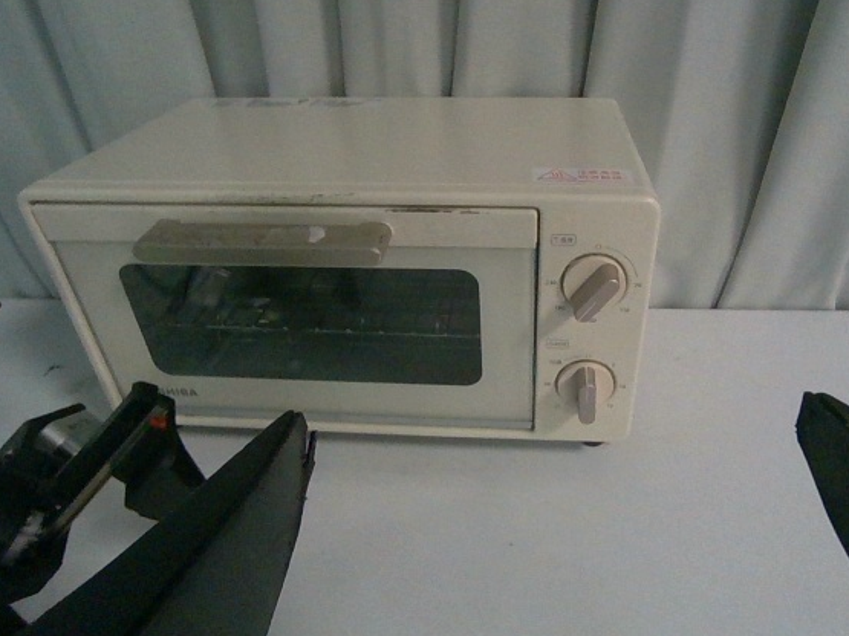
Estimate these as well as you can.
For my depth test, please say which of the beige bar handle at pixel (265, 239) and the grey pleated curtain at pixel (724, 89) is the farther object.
the grey pleated curtain
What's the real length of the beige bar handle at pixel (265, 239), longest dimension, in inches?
5.3 inches
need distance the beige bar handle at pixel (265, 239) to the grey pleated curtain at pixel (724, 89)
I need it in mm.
368 millimeters
